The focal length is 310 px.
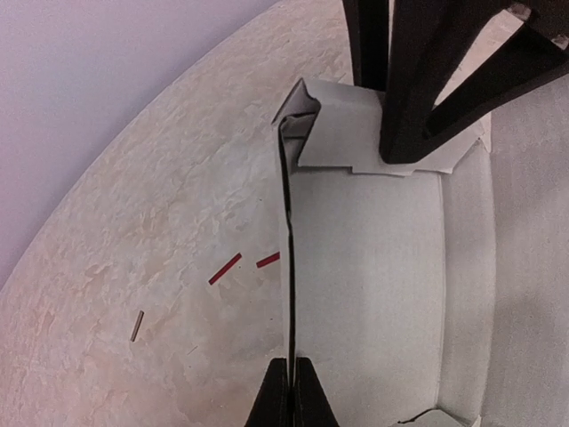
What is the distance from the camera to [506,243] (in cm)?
10.3

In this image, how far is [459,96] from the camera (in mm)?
79

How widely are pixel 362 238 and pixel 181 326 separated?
19.1 cm

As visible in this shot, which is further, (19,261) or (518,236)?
(19,261)

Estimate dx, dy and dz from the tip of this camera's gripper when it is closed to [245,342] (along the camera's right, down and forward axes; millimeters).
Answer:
(-30, 43, 120)

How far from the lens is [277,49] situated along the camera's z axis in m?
0.38

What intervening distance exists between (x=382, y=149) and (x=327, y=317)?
0.06m

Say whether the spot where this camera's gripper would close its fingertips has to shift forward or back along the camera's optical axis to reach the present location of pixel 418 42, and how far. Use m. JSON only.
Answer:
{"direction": "back", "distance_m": 0.041}

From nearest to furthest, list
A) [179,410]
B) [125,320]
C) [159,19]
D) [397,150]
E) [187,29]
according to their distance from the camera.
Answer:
[397,150]
[179,410]
[125,320]
[159,19]
[187,29]

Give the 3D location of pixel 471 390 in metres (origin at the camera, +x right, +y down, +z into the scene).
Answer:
(0.079, 0.075, 0.103)

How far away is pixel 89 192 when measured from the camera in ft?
1.29

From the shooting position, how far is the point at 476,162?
115 millimetres

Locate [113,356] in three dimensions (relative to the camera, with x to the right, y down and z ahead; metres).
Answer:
(-0.166, 0.137, 0.250)

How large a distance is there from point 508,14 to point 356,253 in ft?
1.33

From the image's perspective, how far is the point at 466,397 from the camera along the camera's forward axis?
0.10 meters

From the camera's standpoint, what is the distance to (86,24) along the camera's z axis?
0.32 metres

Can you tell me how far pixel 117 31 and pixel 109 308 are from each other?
1.237 feet

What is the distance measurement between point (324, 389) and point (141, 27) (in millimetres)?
497

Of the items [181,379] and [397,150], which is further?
[181,379]

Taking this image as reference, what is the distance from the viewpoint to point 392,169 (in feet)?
0.37

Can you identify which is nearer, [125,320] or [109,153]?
[125,320]

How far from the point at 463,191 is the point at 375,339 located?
7.1cm

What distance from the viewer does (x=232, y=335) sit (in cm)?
22.1

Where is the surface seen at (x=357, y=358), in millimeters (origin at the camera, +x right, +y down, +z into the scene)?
(27, 54, 106)

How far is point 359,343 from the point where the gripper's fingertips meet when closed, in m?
0.03

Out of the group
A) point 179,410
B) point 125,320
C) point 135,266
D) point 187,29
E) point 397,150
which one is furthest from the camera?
point 187,29

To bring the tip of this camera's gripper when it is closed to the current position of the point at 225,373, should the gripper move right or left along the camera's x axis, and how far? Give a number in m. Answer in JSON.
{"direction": "left", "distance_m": 0.045}
